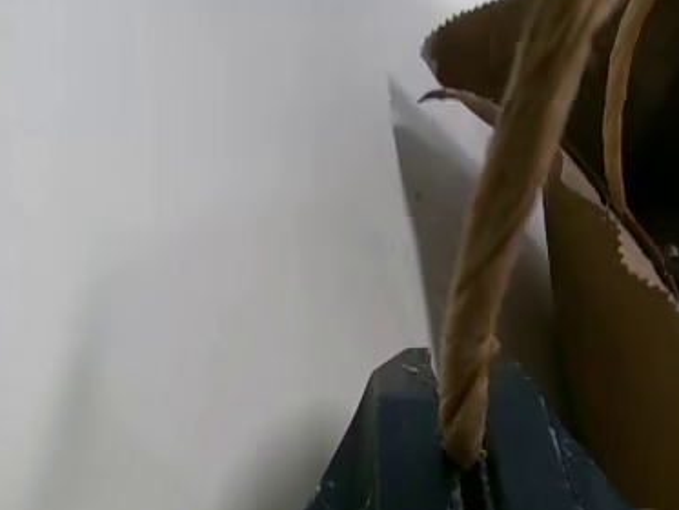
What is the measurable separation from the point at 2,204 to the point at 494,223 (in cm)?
6.8

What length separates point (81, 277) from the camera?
98 mm

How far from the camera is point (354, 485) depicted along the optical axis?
0.212 ft

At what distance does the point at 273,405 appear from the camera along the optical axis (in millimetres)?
108

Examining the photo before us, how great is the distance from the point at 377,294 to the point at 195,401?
53 millimetres

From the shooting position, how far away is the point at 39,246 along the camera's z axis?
0.318ft

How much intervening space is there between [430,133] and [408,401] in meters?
0.14

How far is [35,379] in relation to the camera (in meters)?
0.09

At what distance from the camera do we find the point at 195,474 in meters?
0.09

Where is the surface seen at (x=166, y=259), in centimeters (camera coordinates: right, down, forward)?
(-2.6, 0.1, 11.0)

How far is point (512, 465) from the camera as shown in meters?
0.07

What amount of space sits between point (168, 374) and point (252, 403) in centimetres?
1.4

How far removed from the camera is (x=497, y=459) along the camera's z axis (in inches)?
2.55

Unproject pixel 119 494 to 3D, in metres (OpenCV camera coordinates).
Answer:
(-0.026, 0.029, 0.085)

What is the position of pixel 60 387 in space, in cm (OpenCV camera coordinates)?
(-3.4, 1.6, 8.8)

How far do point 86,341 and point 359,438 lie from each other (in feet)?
0.14

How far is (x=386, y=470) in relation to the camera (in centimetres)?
6.4
